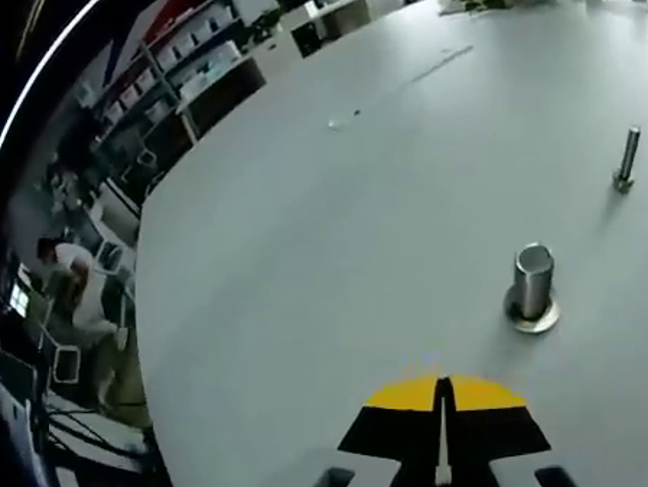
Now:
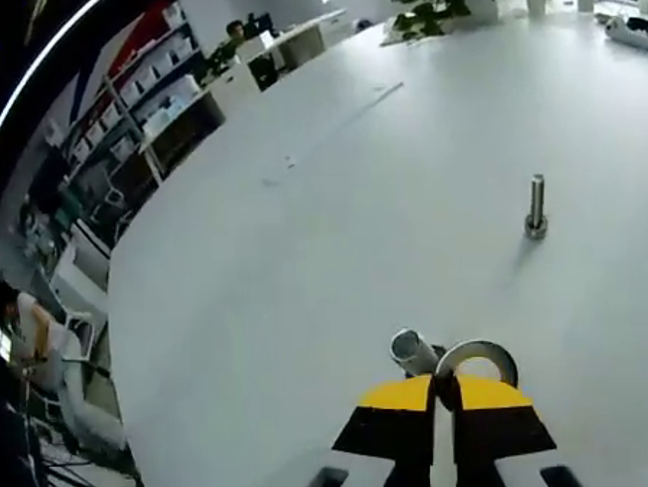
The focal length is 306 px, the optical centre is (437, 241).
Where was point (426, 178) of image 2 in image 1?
[507, 130]
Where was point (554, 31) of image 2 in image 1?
[611, 17]
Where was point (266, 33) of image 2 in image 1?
[310, 4]
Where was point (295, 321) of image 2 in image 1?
[366, 258]
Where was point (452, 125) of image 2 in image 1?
[527, 86]
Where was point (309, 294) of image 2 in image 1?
[384, 231]
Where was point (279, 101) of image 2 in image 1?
[332, 62]
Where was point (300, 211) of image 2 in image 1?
[371, 154]
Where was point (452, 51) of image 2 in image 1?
[513, 25]
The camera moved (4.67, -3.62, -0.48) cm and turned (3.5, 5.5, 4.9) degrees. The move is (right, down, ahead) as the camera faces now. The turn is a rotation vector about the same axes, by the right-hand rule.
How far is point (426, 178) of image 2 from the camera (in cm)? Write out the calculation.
Same point in image 1: (507, 130)
Lens distortion: too large to triangulate
Depth ≈ 32.0 cm
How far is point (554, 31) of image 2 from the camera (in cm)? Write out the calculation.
Same point in image 1: (611, 17)
Lens distortion: too large to triangulate
Depth ≈ 59.4 cm
